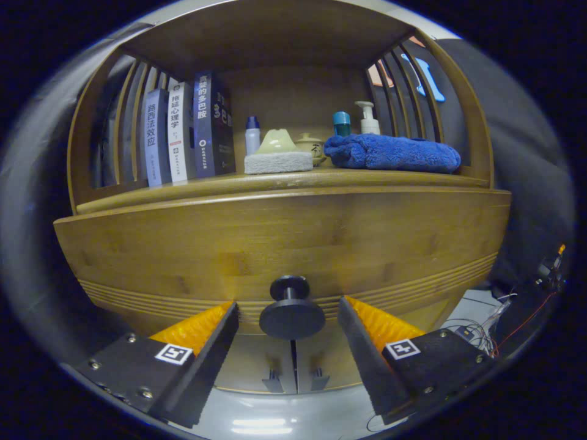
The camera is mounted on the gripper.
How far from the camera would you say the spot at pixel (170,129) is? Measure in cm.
roughly 29.1cm

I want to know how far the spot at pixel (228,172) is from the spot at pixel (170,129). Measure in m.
roughly 0.171m

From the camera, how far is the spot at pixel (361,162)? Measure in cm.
roughly 21.5cm

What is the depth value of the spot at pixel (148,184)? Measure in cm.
roughly 31.3cm

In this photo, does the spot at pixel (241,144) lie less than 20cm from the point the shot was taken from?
no

